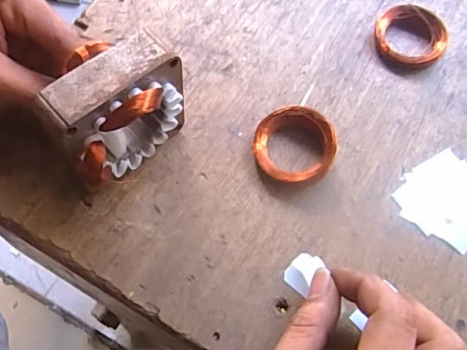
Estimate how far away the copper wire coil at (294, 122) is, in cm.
29.1
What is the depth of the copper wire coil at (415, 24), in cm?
33.6
